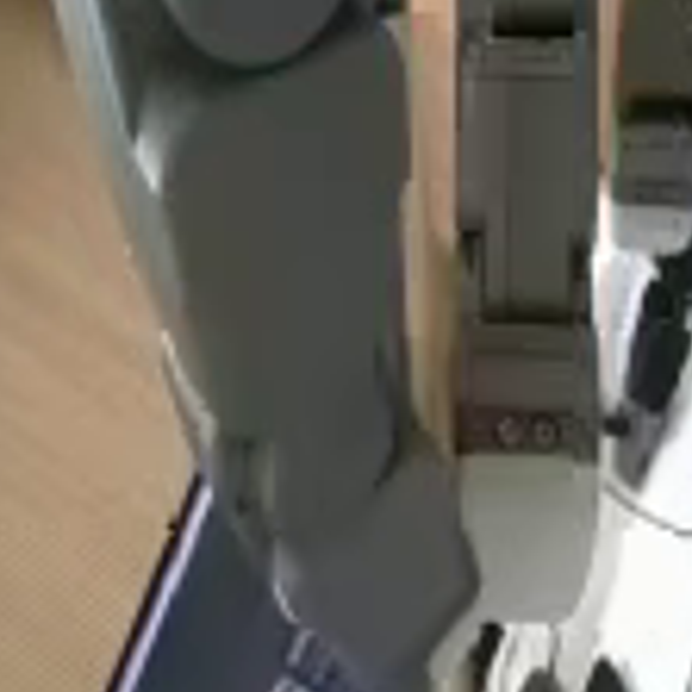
range delta the spot at (127, 545) minus the spot at (663, 620):
1.93 m
the spot at (90, 439) z distance from camera:
2.64 m
depth of the spot at (115, 639):
2.60 m
the spot at (526, 639) depth from viewpoint:
1.04 m
estimated depth of the spot at (140, 582):
2.61 m
the spot at (90, 439) ↔ the spot at (526, 639) distance:
1.87 m
d(the spot at (146, 682), the spot at (663, 620)):
0.51 m
